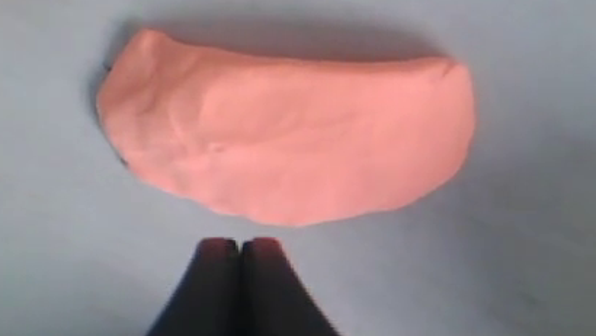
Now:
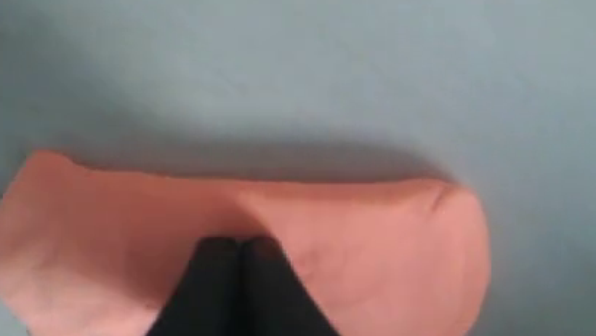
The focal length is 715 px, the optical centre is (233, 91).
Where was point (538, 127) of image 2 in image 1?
[516, 18]
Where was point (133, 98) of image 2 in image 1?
out of view
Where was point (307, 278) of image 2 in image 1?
[341, 124]
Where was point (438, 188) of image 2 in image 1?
[443, 65]
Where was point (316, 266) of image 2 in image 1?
[347, 115]
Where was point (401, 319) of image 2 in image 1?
[409, 158]
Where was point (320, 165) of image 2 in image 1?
[353, 45]
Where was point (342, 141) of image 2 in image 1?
[370, 27]
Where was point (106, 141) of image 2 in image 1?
[192, 24]
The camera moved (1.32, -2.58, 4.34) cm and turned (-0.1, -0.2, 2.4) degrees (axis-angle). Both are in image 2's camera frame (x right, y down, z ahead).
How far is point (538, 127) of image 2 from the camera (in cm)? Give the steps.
Same point in image 1: (516, 18)
Lens distortion: small
Corrected for the turn = (516, 18) rotated by (0.1, 0.2, -2.4) degrees = (516, 5)
Disparity in y = 5 - 127 = -122 px
Pixels from centre = 5 - 91 = -86 px
Depth = (focal length × move down - pixels from centre × move ahead) / disparity = (715 × (-2.58) - (-86) × 4.34) / (-122) = (-1844.7 - (-373.24)) / (-122) = -1471.46 / (-122) = 12.1 cm
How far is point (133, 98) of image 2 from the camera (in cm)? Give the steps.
Same point in image 1: out of view, so can't triangulate
Depth by eye ≈ 13.1 cm
